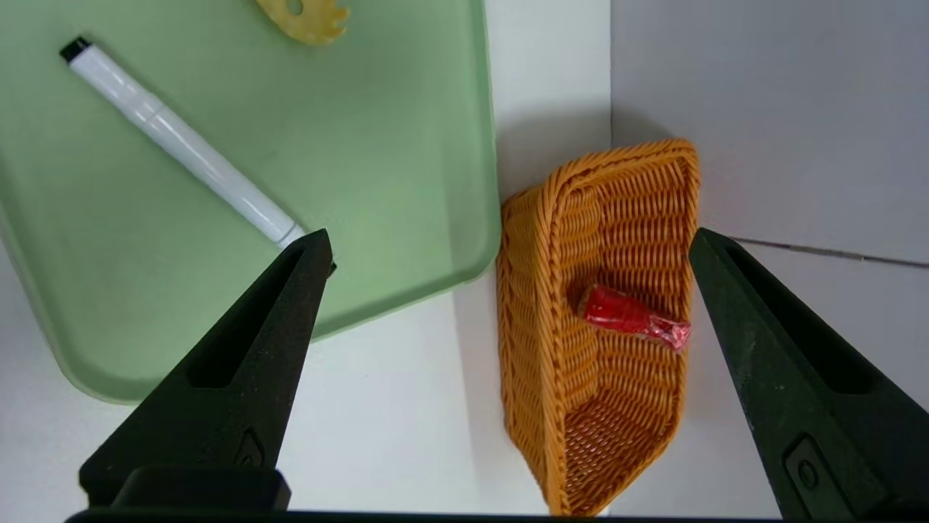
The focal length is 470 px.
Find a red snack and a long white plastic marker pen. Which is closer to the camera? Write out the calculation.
Red snack: pixel (611, 311), depth ≈ 39.5 cm
Long white plastic marker pen: pixel (146, 111), depth ≈ 20.5 cm
Comparison: 20.5 < 39.5
Closer to the camera: long white plastic marker pen
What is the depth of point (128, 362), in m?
0.229
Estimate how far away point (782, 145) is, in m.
0.345
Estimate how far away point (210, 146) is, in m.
0.226
